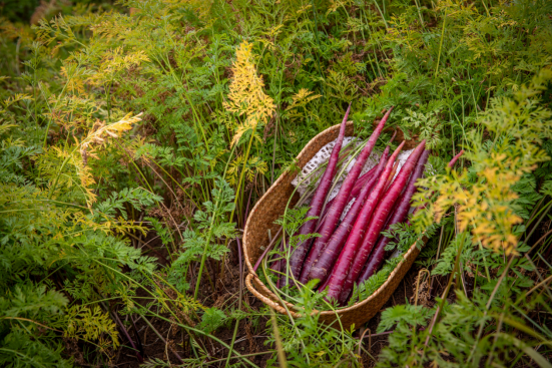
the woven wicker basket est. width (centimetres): 23.8
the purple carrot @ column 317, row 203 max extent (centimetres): 27.1
